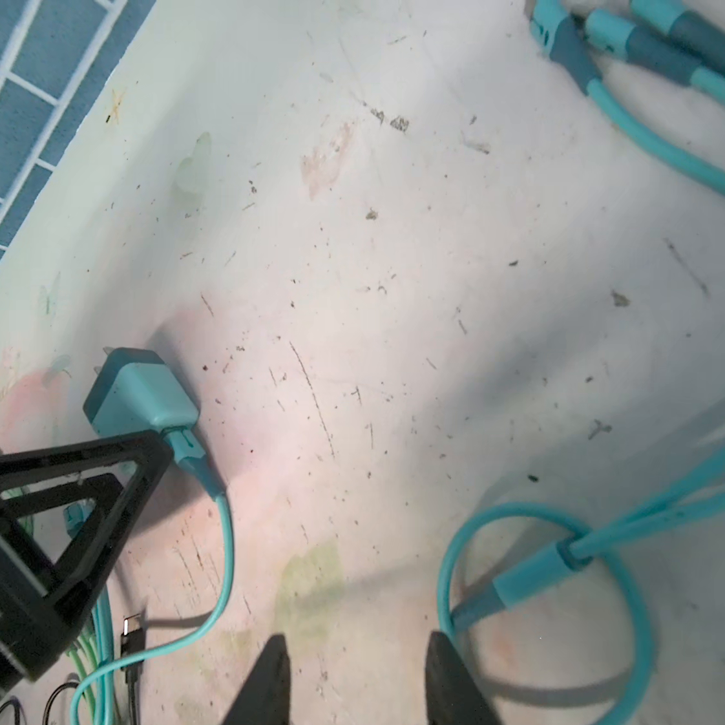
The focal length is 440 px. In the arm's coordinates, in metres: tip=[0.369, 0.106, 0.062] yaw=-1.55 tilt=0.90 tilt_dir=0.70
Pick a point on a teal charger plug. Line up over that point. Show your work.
Teal charger plug: at (139, 399)
Going straight down, the gripper lands at: (433, 615)
Gap right in the picture ≈ -0.132 m
Gap up in the picture ≈ 0.072 m
Picture right, in the arm's axes = (cos(yaw), sin(yaw)) = (cos(-1.55), sin(-1.55)) = (0.021, -1.000)
Picture up, in the arm's axes = (-sin(yaw), cos(yaw)) = (1.000, 0.021)
Move = gap right × picture right + gap up × picture up = -0.132 × (0.021, -1.000) + 0.072 × (1.000, 0.021) = (0.069, 0.134) m
New position = tip + move = (0.369, 0.106) + (0.069, 0.134) = (0.438, 0.240) m
Length of the move = √(0.069² + 0.134²) = 0.151 m
Lined up to begin with (within 0.02 m)? 0.151 ≥ 0.02, so no
